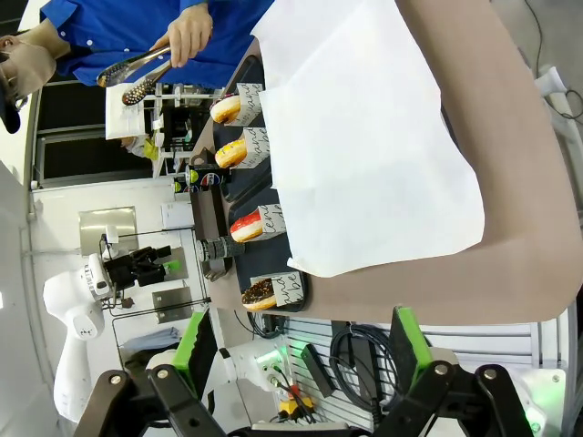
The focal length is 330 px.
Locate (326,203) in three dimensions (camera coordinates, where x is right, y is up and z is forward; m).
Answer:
(0.050, 0.031, 0.476)

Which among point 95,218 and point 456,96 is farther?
point 95,218

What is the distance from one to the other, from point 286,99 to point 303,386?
0.84 m

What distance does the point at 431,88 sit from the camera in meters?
0.27

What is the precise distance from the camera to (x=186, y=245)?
4330 mm

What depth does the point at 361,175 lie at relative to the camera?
40.7 centimetres

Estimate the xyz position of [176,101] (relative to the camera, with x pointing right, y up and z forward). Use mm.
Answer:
(-1296, 1381, 3357)

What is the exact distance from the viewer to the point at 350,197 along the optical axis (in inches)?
17.13

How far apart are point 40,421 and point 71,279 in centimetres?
361.2

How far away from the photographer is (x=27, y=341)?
2.77 meters

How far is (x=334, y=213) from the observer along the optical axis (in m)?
0.46

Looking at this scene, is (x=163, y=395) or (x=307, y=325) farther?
(x=307, y=325)

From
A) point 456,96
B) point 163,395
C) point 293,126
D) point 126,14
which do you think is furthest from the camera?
point 126,14

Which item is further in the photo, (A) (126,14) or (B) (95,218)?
(B) (95,218)

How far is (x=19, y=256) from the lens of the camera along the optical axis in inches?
118.48

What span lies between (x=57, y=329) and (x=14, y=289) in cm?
87.3

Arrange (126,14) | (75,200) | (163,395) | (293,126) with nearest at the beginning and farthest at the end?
(163,395)
(293,126)
(126,14)
(75,200)

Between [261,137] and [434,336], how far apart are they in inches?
18.56

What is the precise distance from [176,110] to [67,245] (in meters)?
2.29

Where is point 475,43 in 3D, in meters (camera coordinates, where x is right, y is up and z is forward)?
(0.176, 0.175, 0.249)

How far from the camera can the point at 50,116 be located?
3772 millimetres

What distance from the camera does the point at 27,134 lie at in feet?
10.73

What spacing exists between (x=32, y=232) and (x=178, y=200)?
7.065ft
